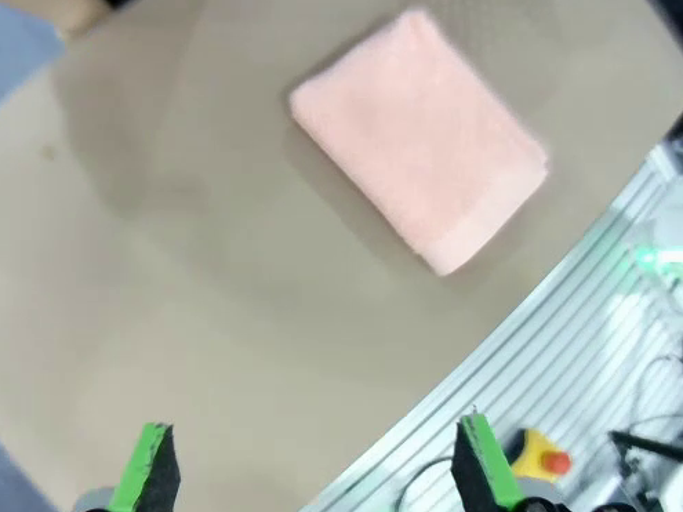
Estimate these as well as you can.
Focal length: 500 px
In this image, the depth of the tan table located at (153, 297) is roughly 50.8 centimeters.
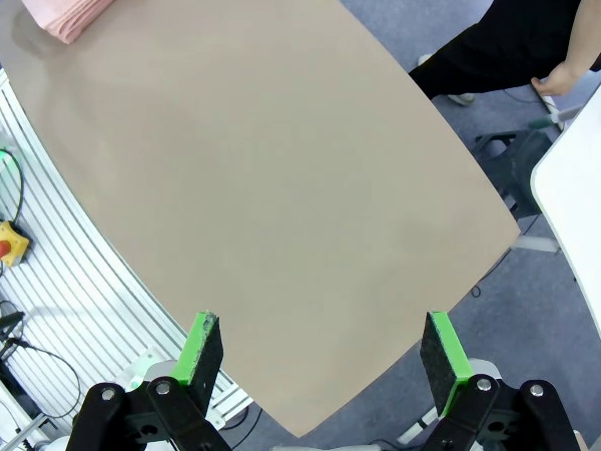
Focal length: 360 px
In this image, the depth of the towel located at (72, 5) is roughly 49.1 centimeters.
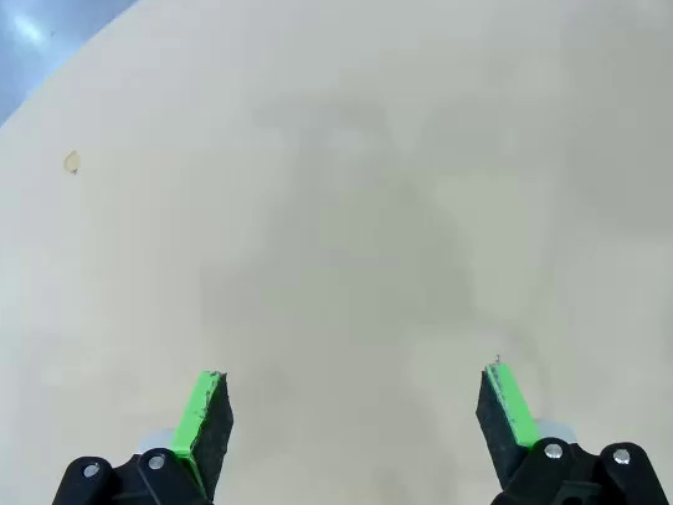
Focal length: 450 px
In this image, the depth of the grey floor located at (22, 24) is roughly 139.2 centimeters.
